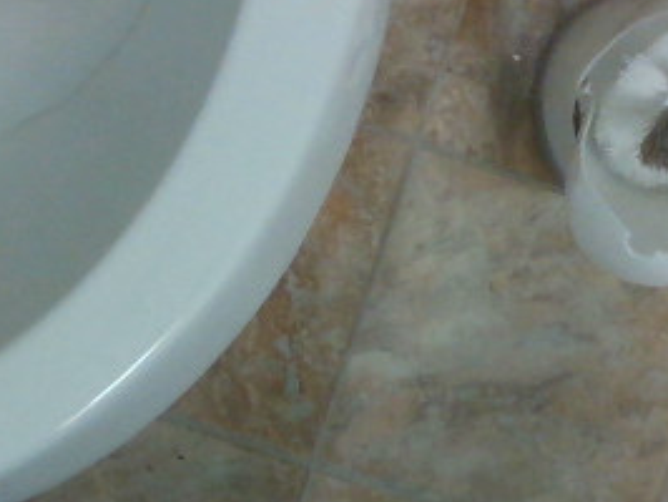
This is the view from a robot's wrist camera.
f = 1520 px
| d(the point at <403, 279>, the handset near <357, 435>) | No handset in view |
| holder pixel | <659, 232> |
